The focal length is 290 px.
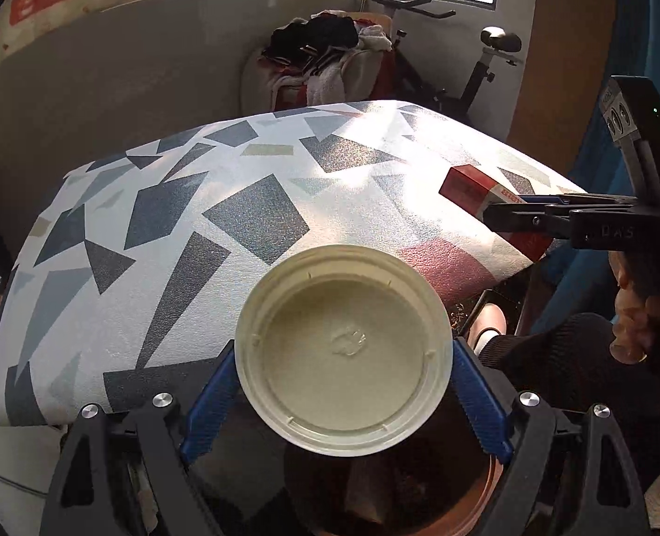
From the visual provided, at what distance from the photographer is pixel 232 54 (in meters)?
0.993

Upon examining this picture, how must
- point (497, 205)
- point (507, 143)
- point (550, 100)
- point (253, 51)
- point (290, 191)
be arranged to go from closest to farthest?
1. point (497, 205)
2. point (290, 191)
3. point (550, 100)
4. point (507, 143)
5. point (253, 51)

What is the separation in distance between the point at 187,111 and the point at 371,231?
3.953 feet

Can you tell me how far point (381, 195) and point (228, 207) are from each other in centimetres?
17.7

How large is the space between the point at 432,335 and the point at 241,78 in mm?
1427

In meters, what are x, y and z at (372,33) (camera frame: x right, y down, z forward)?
(0.164, -0.975, 0.891)

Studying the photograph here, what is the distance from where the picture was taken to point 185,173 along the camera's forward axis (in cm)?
38.0

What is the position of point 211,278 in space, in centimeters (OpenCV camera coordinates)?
(-10.3, 1.0, 23.5)

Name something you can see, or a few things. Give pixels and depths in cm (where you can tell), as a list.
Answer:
- exercise bike (487,60): 92.0 cm
- brown bin (393,512)
- pack (477,191): 17.0 cm
- table (207,233): 27.8 cm
- round cream plastic lid (344,349): 12.1 cm

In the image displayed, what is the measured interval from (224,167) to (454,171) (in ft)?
1.083

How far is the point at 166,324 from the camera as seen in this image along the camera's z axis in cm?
20.1

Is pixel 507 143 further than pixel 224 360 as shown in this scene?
Yes

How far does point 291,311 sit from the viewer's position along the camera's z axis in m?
0.126

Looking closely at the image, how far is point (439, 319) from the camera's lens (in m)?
0.115

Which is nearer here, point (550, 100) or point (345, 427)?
point (345, 427)

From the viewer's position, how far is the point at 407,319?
122 millimetres

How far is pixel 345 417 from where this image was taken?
0.342 feet

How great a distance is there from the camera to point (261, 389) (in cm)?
10.1
